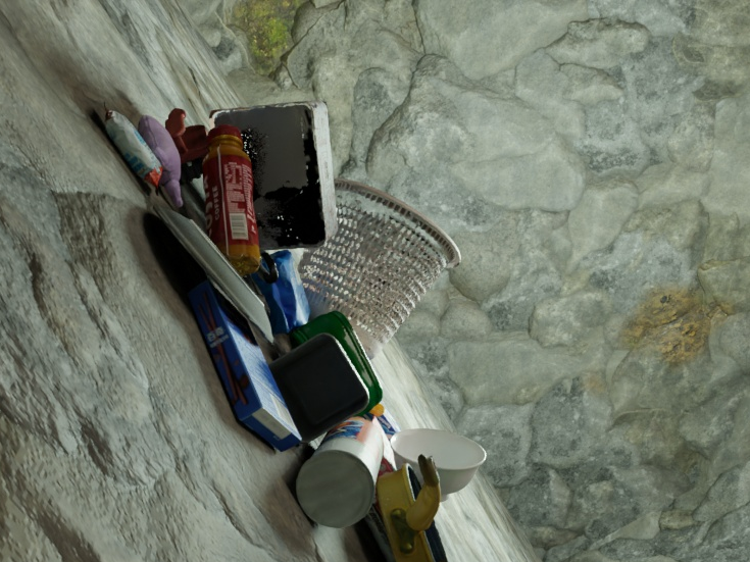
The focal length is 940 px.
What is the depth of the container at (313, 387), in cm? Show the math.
Edge pixels: (292, 348), (335, 426)
True size across the line of sight ≈ 9.5 cm
Size in pixels = √((335 − 292)² + (426 − 348)²) = 89 px
Depth = focal length × true size ÷ size in pixels = 940 × 9.5 ÷ 89 = 100.3 cm
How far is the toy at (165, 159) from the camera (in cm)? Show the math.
Edge pixels: (146, 115), (182, 206)
True size across the line of sight ≈ 10.9 cm
Size in pixels = √((182 − 146)² + (206 − 115)²) = 98 px
Depth = focal length × true size ÷ size in pixels = 940 × 10.9 ÷ 98 = 104.6 cm
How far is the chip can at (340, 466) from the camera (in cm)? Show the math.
Edge pixels: (348, 419), (348, 526)
True size across the line of sight ≈ 10.7 cm
Size in pixels = 526 − 419 = 107 px
Depth = focal length × true size ÷ size in pixels = 940 × 10.7 ÷ 107 = 94.0 cm
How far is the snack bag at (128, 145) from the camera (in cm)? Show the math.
Edge pixels: (106, 110), (158, 186)
True size across the line of sight ≈ 9.5 cm
Size in pixels = √((158 − 106)² + (186 − 110)²) = 92 px
Depth = focal length × true size ÷ size in pixels = 940 × 9.5 ÷ 92 = 97.1 cm
